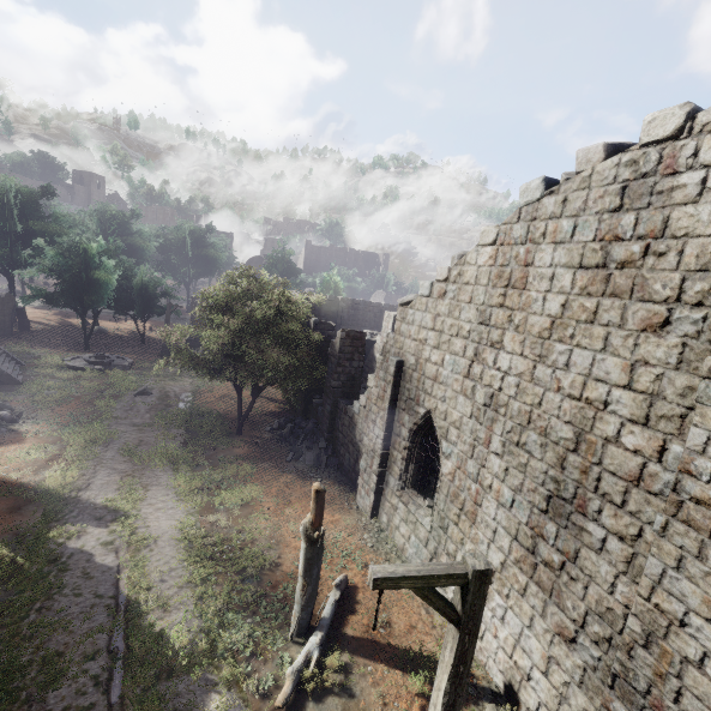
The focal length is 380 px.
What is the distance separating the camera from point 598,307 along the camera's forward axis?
6.75 meters

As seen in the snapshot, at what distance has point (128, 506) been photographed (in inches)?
498

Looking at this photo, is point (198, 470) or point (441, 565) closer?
point (441, 565)

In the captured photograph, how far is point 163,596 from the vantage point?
9337 mm

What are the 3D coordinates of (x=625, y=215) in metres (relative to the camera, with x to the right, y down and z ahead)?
(4.48, -2.33, 6.37)

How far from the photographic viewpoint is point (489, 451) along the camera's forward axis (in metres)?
9.06

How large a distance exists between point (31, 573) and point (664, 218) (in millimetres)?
15306

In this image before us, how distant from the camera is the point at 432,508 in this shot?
36.5ft

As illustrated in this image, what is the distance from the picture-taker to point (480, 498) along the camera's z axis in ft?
30.4

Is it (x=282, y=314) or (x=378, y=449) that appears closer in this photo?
(x=378, y=449)

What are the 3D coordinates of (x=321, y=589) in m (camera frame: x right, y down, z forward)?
(-0.90, 6.28, 10.32)

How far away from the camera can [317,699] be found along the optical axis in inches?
299

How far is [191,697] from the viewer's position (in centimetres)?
730

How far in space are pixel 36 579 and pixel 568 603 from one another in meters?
12.0

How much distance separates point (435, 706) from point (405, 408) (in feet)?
26.3

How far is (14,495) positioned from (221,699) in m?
10.3

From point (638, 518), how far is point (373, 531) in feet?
29.2

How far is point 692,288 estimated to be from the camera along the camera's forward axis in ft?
17.9

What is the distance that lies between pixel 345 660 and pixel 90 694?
193 inches

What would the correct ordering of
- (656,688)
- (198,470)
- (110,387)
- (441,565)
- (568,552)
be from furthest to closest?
(110,387) > (198,470) > (568,552) > (656,688) > (441,565)

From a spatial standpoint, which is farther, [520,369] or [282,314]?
[282,314]

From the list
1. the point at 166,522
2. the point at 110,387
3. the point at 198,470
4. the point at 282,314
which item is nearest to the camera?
the point at 166,522

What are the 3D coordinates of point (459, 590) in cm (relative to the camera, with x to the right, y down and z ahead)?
(133, 301, 493)
